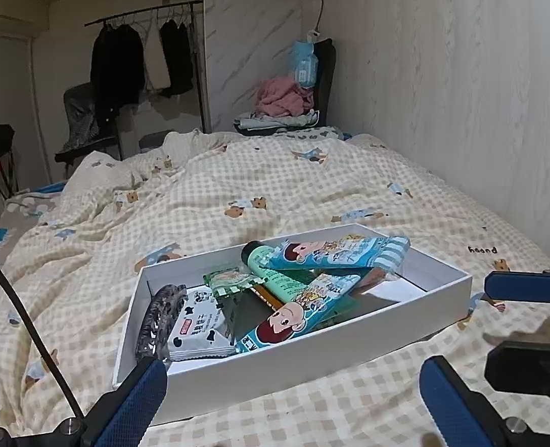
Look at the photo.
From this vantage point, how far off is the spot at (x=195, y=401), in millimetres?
156 millimetres.
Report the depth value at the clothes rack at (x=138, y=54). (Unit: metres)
The camera is 2.009 metres from the clothes rack at (x=138, y=54).
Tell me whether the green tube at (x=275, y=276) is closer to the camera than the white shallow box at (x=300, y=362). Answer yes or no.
no
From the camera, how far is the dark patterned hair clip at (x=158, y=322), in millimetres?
Close to 219 millimetres.
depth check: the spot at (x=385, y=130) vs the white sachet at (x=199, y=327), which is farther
The spot at (x=385, y=130), it's more distant.
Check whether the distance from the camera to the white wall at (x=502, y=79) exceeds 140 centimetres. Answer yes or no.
no
